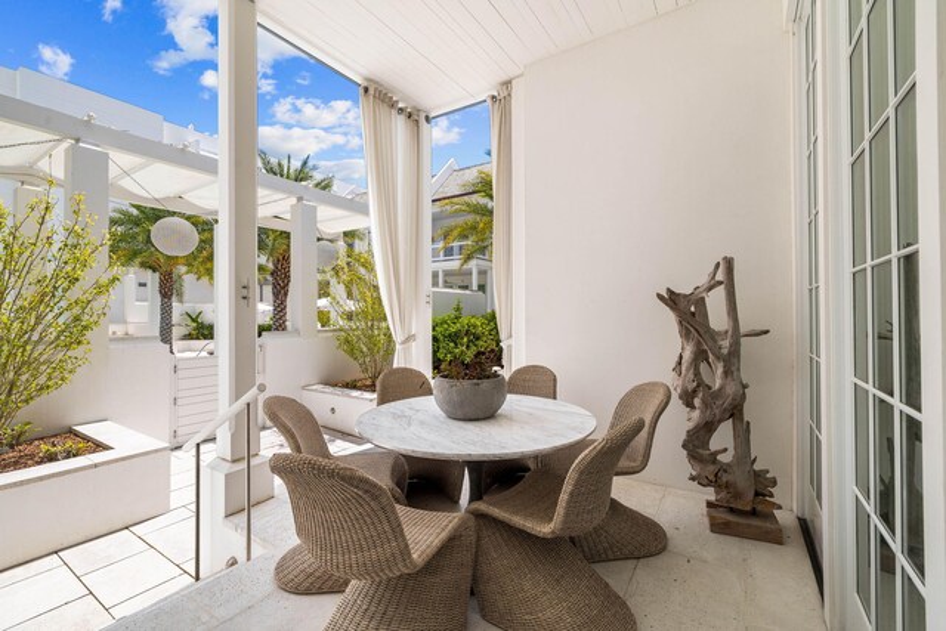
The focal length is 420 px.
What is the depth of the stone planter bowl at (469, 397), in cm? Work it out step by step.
Edge pixels: (432, 396), (506, 393)
Actual size: about 36.1 cm
Size in pixels = sqrt((506 - 432)^2 + (396 - 393)^2) = 74 px
Depth = focal length * actual size / size in pixels = 420 * 36.1 / 74 = 204.9 cm
